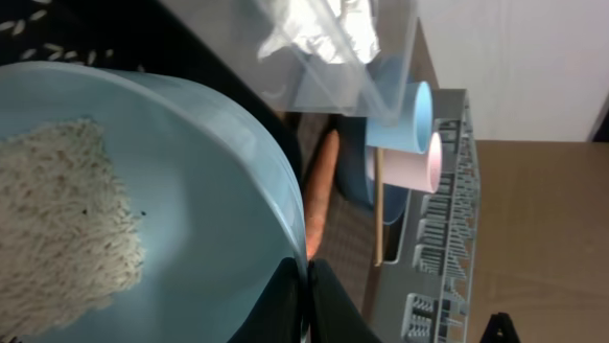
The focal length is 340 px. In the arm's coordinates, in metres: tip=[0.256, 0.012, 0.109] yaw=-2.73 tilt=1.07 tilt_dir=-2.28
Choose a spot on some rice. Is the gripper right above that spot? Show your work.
Rice: at (52, 250)
Where the gripper would land: (117, 226)
Gap right in the image ≈ -0.020 m
Gap up in the image ≈ -0.006 m
Image right, in the arm's axes = (cos(yaw), sin(yaw)) = (cos(-2.73), sin(-2.73)) = (-0.916, -0.400)
Image up, in the arm's axes = (-sin(yaw), cos(yaw)) = (0.400, -0.916)
Move = gap right · image right + gap up · image up = -0.020 · (-0.916, -0.400) + (-0.006) · (0.400, -0.916) = (0.016, 0.013) m
Goal = tip + move = (0.256, 0.012) + (0.016, 0.013) = (0.272, 0.025) m
Distance to move = √(0.016² + 0.013²) = 0.021 m
Lined up (within 0.02 m)? 0.021 ≥ 0.02, so no
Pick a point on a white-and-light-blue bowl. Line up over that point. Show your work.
White-and-light-blue bowl: at (233, 248)
Where the gripper would land: (117, 226)
Gap right in the image ≈ 0.025 m
Gap up in the image ≈ -0.008 m
Image right, in the arm's axes = (cos(yaw), sin(yaw)) = (cos(-2.73), sin(-2.73)) = (-0.916, -0.400)
Image up, in the arm's axes = (-sin(yaw), cos(yaw)) = (0.400, -0.916)
Move = gap right · image right + gap up · image up = 0.025 · (-0.916, -0.400) + (-0.008) · (0.400, -0.916) = (-0.026, -0.003) m
Goal = tip + move = (0.256, 0.012) + (-0.026, -0.003) = (0.230, 0.009) m
Distance to move = √((-0.026)² + (-0.003)²) = 0.026 m
Lined up before the move (within 0.02 m)? 0.026 ≥ 0.02, so no
